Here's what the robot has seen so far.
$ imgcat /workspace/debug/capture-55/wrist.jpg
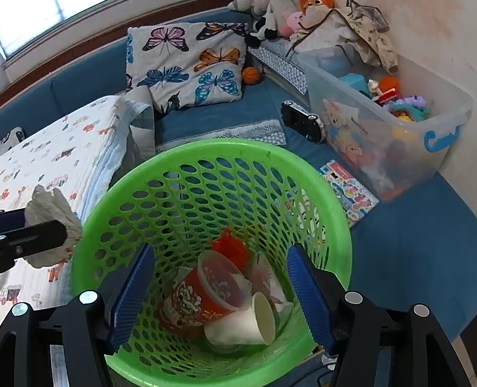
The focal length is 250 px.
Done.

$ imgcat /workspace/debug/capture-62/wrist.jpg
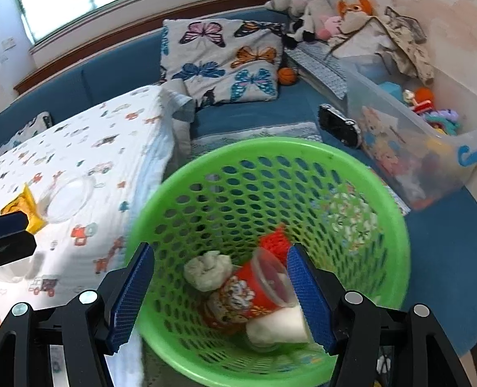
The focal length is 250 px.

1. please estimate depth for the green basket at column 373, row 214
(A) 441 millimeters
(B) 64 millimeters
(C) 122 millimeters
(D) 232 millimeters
(D)
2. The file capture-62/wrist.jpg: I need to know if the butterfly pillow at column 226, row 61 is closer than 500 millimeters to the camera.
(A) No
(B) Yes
(A)
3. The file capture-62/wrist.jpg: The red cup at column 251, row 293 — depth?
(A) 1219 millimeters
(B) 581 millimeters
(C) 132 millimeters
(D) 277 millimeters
(D)
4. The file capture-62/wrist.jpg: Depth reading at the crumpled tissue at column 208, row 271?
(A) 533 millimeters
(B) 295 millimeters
(B)
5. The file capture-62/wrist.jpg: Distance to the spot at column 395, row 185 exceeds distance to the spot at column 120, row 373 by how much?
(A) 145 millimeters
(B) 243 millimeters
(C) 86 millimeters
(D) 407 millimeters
(D)
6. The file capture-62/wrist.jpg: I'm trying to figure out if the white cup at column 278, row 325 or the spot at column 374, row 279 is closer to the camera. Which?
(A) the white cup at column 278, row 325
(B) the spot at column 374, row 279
(B)
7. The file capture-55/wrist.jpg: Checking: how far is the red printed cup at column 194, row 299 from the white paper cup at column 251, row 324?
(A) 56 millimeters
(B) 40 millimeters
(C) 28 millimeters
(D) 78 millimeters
(D)
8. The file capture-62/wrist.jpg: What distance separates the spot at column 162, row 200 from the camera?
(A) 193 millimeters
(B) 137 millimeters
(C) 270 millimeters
(C)
